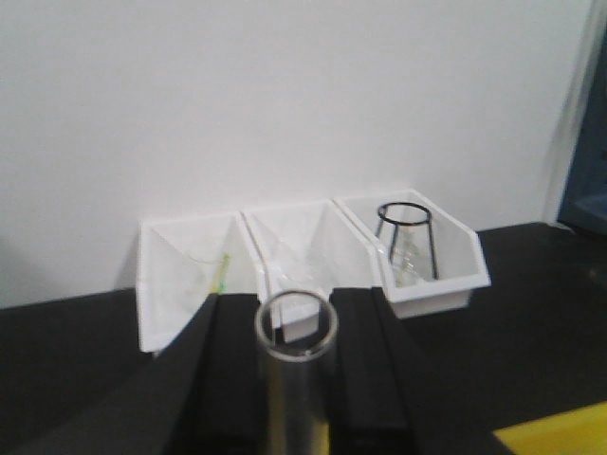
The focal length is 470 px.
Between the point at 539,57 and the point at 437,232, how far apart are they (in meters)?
0.364

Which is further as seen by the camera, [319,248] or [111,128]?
[319,248]

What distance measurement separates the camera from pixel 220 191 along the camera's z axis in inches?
29.48

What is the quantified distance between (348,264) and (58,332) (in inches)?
16.86

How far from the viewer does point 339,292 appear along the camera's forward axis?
0.110 meters

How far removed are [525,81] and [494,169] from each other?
0.539 feet

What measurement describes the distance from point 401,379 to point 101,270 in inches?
29.06

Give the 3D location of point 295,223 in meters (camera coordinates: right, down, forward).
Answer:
(0.004, 0.027, 0.799)

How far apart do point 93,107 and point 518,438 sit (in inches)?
25.23

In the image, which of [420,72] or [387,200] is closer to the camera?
[420,72]

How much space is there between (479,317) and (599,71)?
1.633ft

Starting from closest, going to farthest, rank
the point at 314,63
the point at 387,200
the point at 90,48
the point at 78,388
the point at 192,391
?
the point at 192,391, the point at 78,388, the point at 90,48, the point at 314,63, the point at 387,200

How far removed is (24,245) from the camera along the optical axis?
0.692 metres

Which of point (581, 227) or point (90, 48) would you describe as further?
point (581, 227)

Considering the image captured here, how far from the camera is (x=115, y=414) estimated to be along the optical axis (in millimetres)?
69

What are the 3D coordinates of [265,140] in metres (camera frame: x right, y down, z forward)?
(-0.044, -0.105, 0.735)

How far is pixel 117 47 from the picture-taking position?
0.624 metres

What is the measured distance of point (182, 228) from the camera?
0.742 meters

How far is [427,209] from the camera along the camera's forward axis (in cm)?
72.5

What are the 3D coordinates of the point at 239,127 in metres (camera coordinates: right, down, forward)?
(-0.082, -0.122, 0.714)

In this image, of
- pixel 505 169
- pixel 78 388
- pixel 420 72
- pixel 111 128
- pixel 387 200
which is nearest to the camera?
pixel 78 388

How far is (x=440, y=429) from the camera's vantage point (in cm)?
6.9

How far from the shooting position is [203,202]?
74.7 centimetres
